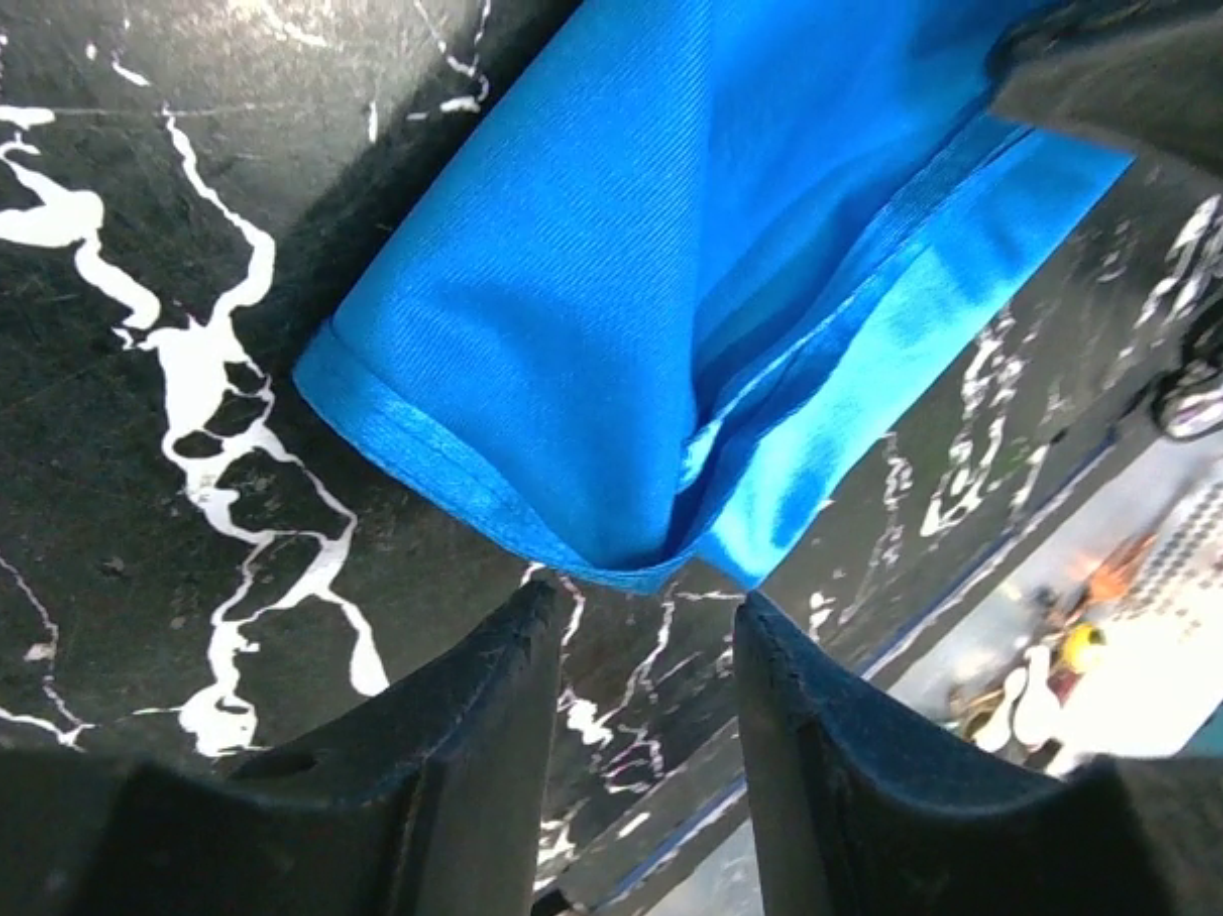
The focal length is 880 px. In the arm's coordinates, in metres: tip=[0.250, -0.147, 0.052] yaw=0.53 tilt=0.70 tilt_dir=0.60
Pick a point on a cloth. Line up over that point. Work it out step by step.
Cloth: pixel (723, 237)
Where the gripper would land: (642, 596)
Gap right in the image ~ 0.044 m
Gap up in the image ~ 0.037 m
Image right, in the arm's axes = (cos(yaw), sin(yaw)) = (cos(0.53), sin(0.53)) = (0.863, 0.506)
Image up, in the arm's axes = (-sin(yaw), cos(yaw)) = (-0.506, 0.863)
Move = gap right * image right + gap up * image up = 0.044 * (0.863, 0.506) + 0.037 * (-0.506, 0.863) = (0.019, 0.054) m
Target = tip + move = (0.250, -0.147) + (0.019, 0.054) = (0.269, -0.093) m
Length of the move = sqrt(0.019**2 + 0.054**2) = 0.057 m
Lined up before moving (within 0.02 m)? 0.057 >= 0.02, so no
